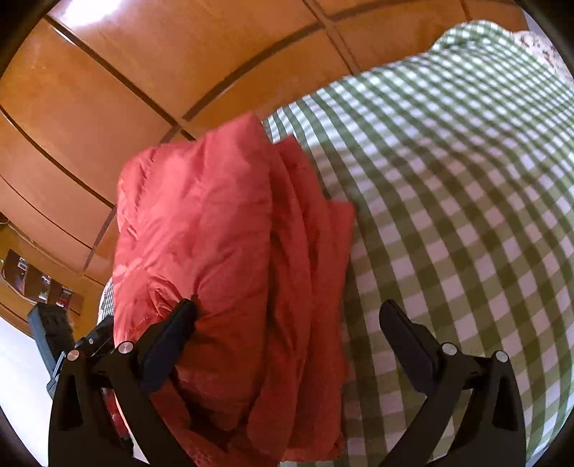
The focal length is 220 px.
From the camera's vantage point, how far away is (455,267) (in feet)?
0.43

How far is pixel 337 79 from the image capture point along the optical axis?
0.36 meters

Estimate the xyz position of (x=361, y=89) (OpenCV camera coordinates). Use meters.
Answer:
(0.124, -0.253, 0.294)

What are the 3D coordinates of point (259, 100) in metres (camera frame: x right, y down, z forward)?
(-0.057, -0.290, 0.393)

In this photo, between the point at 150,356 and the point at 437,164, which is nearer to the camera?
the point at 150,356

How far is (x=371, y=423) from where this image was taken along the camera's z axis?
10.8cm

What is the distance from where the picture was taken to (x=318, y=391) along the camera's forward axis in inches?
5.03

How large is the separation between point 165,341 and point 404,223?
18.8 centimetres

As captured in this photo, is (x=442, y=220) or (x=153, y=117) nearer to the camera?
(x=442, y=220)

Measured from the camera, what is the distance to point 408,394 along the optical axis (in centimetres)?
10.7

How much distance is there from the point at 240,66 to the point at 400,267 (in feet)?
1.42

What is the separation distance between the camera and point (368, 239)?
0.605 feet

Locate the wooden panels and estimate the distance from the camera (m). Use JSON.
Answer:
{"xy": [123, 91], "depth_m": 0.301}

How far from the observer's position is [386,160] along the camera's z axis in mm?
216

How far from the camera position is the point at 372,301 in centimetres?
15.7

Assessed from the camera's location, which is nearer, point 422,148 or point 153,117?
point 422,148

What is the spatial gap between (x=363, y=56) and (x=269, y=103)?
0.737 feet

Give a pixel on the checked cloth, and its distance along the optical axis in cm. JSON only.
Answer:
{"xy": [447, 214], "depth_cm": 15.2}

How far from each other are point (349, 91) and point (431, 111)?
0.16 m
